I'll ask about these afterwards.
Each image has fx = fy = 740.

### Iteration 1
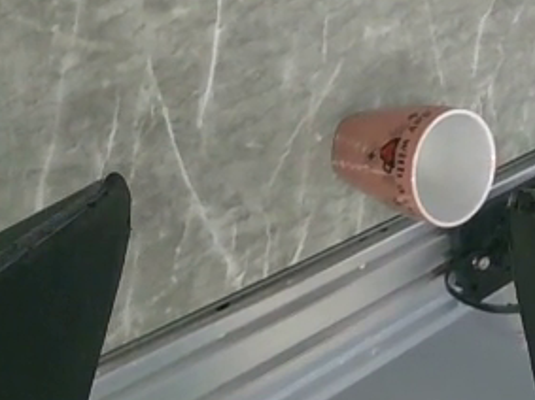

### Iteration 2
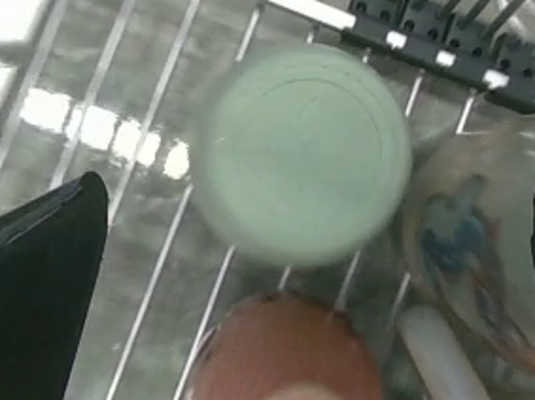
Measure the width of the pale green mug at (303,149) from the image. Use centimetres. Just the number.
5.6

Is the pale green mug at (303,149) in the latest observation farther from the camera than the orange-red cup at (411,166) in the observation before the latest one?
nope

